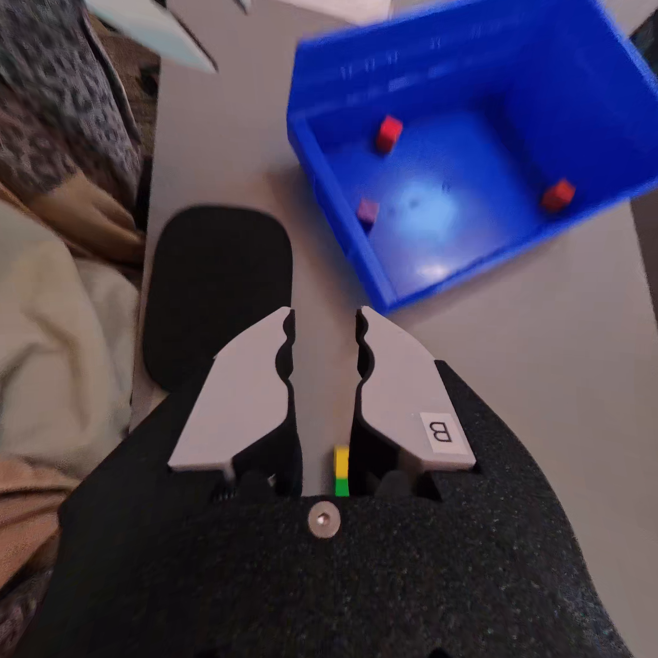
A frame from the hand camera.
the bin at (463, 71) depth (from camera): 29.5 centimeters
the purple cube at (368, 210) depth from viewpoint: 28.1 centimeters
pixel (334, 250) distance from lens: 29.5 centimeters
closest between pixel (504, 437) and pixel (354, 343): Pixel (504, 437)
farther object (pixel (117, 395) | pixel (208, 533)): Pixel (117, 395)
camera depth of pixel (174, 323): 24.7 centimeters
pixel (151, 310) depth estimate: 24.6 centimeters
